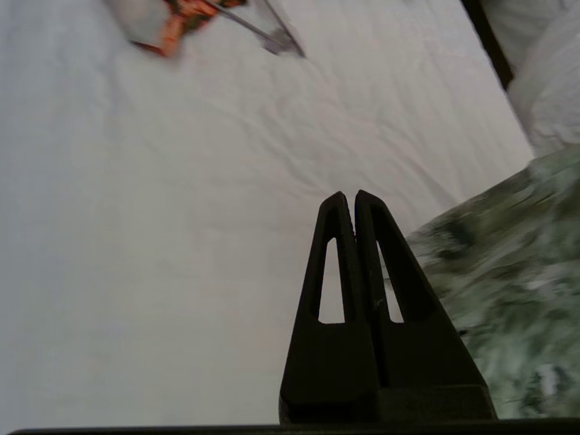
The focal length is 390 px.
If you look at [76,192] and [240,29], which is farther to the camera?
[240,29]

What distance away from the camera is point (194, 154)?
554 mm

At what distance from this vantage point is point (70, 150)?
501mm

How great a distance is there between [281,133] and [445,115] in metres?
0.326

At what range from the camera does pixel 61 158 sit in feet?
1.623

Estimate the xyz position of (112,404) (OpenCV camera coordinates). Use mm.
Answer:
(-179, 189, 403)

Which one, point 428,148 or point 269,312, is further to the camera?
point 428,148

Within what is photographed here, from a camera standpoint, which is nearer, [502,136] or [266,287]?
[266,287]

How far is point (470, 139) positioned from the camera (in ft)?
2.309

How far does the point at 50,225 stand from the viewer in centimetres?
46.8

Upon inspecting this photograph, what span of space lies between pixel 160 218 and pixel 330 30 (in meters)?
0.516

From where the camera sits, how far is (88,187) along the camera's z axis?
1.617 ft

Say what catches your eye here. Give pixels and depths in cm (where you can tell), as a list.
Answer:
- shirt [552,254]
- white sheet [111,211]: 49.2 cm

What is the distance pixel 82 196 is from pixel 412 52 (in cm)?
67.3

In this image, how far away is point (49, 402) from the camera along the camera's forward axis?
392 mm

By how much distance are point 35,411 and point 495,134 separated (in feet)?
2.635

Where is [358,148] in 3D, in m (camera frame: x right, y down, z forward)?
(0.112, -0.113, 0.633)

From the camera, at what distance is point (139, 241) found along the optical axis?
1.615 feet
